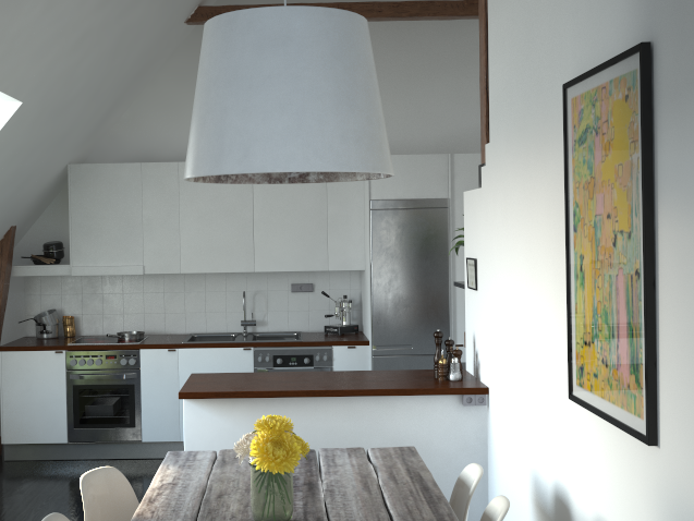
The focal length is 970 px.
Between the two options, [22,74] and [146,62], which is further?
[146,62]

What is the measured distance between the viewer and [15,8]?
4617mm

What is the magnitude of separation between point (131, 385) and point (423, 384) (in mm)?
2973

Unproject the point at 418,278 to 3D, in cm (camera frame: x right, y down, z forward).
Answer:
(55, 14, 757)

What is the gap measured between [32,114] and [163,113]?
2240mm

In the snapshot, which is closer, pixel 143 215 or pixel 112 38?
pixel 112 38

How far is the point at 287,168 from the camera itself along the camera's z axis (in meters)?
2.86

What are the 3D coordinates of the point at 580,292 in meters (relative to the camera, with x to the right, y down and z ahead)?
(0.83, 0.12, 3.55)

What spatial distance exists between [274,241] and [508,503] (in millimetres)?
4593

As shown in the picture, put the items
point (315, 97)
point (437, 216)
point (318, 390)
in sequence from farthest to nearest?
point (437, 216) → point (318, 390) → point (315, 97)

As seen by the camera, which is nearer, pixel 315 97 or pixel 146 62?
pixel 315 97

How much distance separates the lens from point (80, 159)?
26.1 feet

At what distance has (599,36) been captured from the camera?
336 cm

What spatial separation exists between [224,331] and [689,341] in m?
5.93

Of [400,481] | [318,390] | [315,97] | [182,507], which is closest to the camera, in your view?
[315,97]

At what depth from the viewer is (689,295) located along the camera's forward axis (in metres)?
2.68

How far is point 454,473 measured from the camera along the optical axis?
535cm

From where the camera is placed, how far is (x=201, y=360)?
7514 millimetres

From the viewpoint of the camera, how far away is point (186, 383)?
552 centimetres

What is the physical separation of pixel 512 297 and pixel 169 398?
144 inches

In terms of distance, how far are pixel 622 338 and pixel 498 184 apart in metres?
1.95

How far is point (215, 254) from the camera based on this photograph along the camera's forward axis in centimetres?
778

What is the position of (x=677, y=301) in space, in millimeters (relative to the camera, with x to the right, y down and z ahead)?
(911, 113, 2759)
